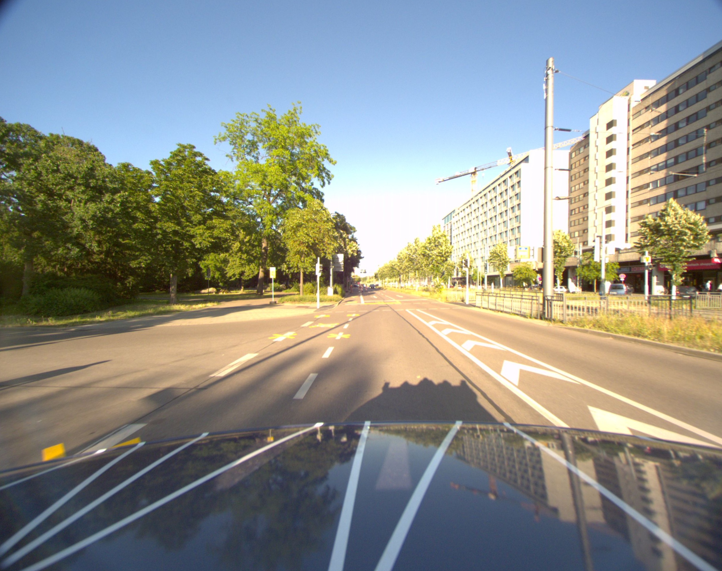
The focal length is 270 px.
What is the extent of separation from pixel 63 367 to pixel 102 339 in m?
4.01

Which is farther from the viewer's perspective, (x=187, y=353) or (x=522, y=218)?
(x=522, y=218)

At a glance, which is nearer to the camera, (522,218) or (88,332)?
(88,332)

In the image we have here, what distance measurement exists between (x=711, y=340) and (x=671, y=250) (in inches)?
683

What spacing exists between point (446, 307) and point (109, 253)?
2462 centimetres

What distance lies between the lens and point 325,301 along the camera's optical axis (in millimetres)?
22915

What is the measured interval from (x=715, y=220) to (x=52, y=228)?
234ft

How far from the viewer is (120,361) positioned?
6.27 metres

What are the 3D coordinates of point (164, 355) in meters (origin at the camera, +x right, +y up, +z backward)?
(-4.80, -1.71, -6.75)

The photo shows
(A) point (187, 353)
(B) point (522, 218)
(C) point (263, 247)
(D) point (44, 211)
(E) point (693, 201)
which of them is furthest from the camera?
(B) point (522, 218)

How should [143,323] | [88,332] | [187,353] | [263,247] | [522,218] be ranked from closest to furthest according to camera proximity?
[187,353], [88,332], [143,323], [263,247], [522,218]

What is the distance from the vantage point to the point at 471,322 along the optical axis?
36.1 feet

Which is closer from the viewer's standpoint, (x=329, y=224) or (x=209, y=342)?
(x=209, y=342)

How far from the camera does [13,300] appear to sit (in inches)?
601

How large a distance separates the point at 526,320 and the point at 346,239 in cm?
3154

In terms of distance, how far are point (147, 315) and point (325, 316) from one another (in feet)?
33.3

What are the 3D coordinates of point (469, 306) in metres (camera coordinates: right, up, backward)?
(7.18, -1.38, -17.52)

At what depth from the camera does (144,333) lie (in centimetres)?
1040

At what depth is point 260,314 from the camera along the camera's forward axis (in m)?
15.6

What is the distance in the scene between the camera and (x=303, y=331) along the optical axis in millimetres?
9784

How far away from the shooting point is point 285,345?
294 inches

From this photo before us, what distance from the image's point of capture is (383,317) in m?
13.2

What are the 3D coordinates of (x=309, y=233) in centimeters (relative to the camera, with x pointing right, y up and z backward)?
(-437, 438, -2307)
